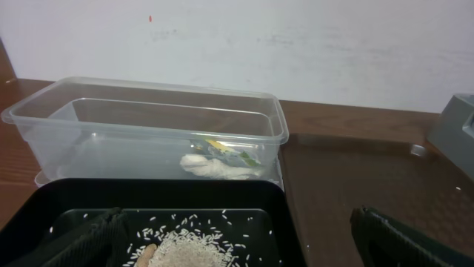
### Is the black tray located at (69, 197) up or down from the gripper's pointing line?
down

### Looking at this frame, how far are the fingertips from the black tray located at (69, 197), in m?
0.270 metres

